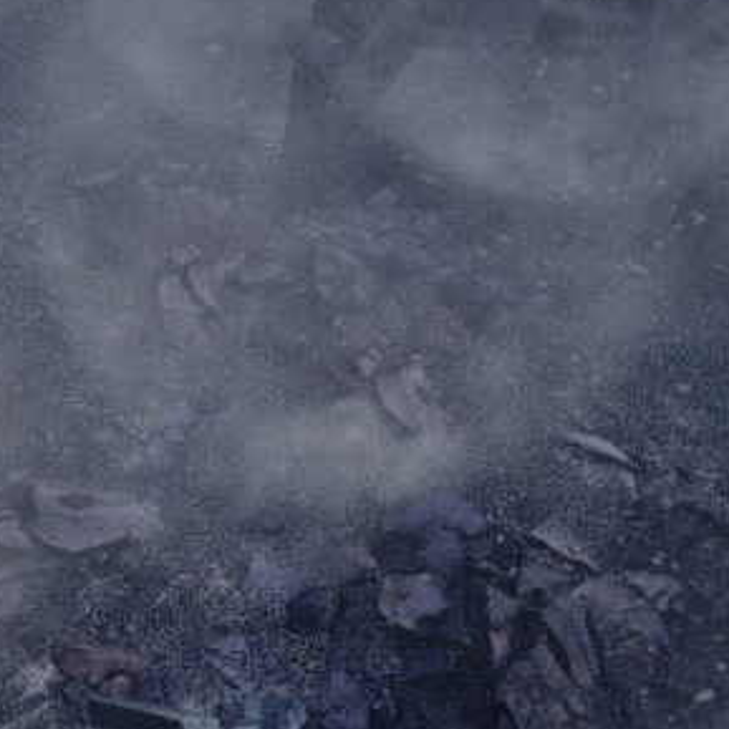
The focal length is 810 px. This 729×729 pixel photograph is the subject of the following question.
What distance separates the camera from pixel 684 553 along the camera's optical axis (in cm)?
699

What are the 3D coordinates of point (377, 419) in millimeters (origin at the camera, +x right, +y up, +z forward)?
(117, -616, 8190)

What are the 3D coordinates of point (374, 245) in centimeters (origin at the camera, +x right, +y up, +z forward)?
(11, 138, 1011)

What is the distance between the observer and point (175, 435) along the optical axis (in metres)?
7.73

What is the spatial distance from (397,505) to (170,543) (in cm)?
211

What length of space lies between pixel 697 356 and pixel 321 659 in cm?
592

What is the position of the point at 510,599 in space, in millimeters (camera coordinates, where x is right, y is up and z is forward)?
(1156, -1899, 6281)

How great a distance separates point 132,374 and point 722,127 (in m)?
7.74

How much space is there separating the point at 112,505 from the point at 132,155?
547cm

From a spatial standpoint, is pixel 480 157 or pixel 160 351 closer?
pixel 160 351

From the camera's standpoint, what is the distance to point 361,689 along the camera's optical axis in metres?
5.95

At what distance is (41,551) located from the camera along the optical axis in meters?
6.07

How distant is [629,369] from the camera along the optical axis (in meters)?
9.16

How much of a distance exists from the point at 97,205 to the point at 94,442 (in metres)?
3.50

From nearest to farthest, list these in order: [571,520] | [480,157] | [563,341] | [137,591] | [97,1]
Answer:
[137,591]
[571,520]
[563,341]
[480,157]
[97,1]

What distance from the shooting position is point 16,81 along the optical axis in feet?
37.5

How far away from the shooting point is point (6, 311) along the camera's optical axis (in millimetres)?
8121

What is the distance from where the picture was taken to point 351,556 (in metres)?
6.69

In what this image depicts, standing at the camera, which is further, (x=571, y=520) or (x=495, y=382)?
(x=495, y=382)

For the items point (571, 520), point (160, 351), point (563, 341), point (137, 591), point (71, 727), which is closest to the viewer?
point (71, 727)

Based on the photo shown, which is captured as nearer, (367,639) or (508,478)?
(367,639)

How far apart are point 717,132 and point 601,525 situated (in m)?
5.74

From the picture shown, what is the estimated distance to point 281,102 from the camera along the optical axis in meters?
13.1
